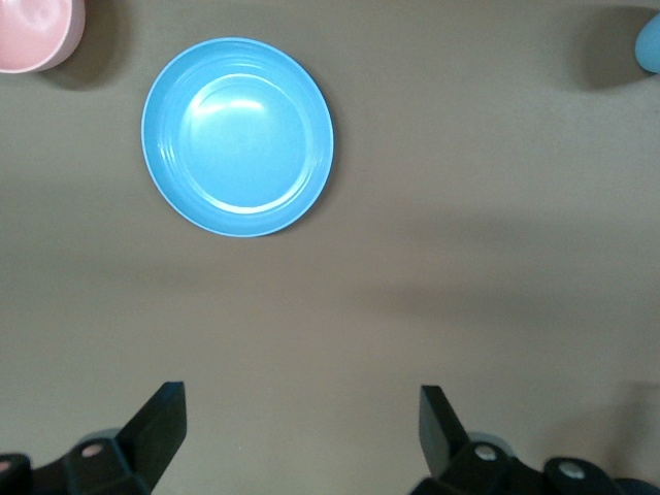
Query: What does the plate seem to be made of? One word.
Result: Plastic
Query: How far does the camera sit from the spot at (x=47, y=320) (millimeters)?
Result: The camera is 498 mm from the spot at (x=47, y=320).
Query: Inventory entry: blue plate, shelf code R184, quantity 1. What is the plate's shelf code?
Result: Shelf code R184
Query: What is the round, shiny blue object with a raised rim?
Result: It is a plate.
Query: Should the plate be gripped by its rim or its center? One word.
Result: Rim
